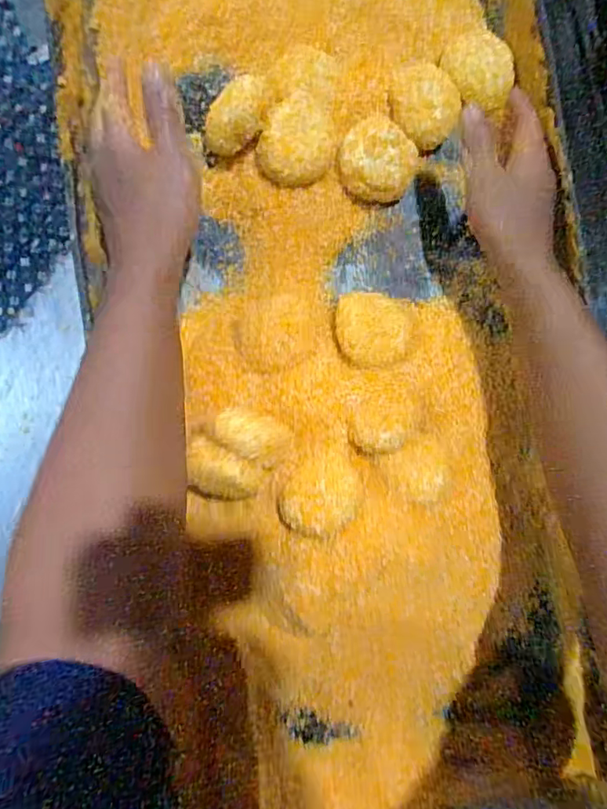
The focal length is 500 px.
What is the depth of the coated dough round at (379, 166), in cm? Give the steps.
Edge pixels: (377, 115), (377, 205)
Real size: about 7.7 cm
Size in pixels = 205 - 115 = 90 px
Depth = focal length * real size / size in pixels = 500 * 7.7 / 90 = 42.8 cm
